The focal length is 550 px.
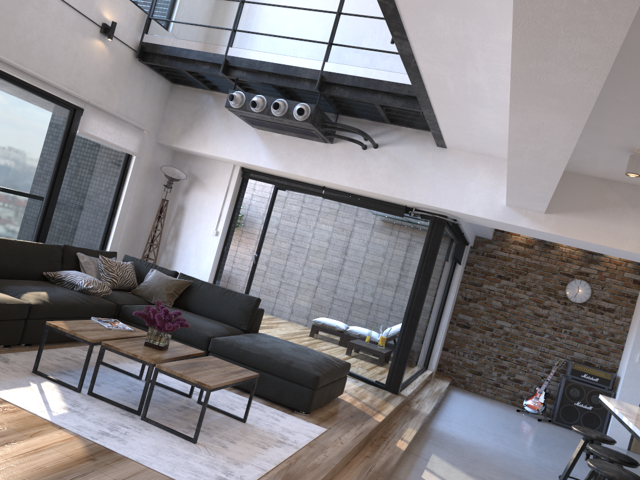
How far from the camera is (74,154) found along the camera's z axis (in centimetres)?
578

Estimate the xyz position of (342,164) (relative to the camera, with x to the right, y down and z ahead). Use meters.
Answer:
(0.24, -0.91, 6.03)

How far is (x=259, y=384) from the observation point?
4505 mm

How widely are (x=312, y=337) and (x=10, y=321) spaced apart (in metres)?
3.67

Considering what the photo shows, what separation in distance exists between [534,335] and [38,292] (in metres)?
7.04

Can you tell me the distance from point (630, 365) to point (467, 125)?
5063 mm

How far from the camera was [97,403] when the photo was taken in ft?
11.2

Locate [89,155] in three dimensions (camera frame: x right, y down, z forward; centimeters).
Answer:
(-249, -101, 598)

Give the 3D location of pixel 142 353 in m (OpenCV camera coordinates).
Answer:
(-1.13, 0.67, 3.52)

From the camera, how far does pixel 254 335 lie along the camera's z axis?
17.1 feet

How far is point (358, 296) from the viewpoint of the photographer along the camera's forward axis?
6615 mm

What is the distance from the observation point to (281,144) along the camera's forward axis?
6.28 m

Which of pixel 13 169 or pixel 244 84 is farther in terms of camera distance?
pixel 244 84

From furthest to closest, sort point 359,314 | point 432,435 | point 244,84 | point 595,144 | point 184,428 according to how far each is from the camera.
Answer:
point 359,314, point 244,84, point 432,435, point 595,144, point 184,428

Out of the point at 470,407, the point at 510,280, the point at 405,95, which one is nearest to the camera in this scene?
the point at 405,95

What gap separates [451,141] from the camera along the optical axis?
212 inches

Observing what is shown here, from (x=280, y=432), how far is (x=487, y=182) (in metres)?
3.23

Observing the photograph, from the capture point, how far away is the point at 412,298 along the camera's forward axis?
6178 mm

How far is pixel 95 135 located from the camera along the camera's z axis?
5.86 metres

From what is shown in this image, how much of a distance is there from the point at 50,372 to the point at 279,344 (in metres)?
1.92

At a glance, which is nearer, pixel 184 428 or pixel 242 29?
pixel 184 428

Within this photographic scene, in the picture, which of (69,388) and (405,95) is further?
(405,95)

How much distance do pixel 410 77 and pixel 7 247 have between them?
3.54 meters
